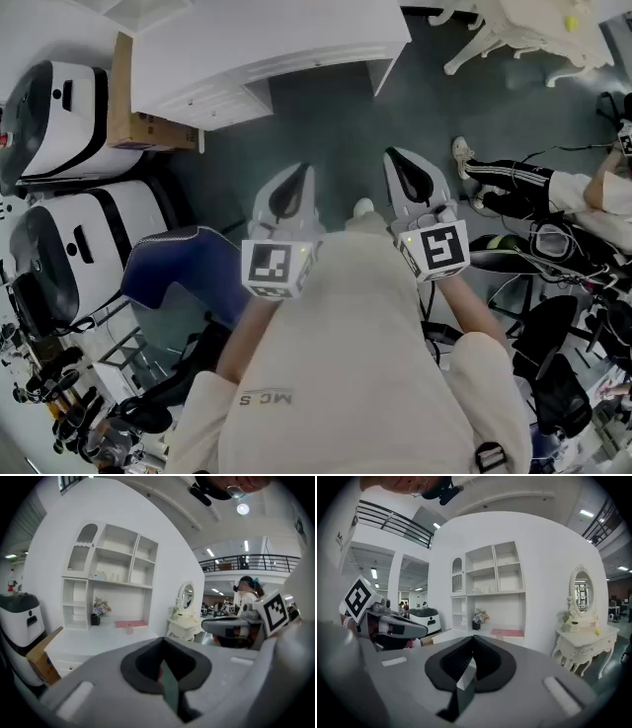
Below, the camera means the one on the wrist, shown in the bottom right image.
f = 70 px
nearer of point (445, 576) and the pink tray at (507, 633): The pink tray at (507, 633).
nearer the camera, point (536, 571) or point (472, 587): Point (536, 571).
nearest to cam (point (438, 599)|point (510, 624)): Point (510, 624).
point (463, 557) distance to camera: 93.7 cm.
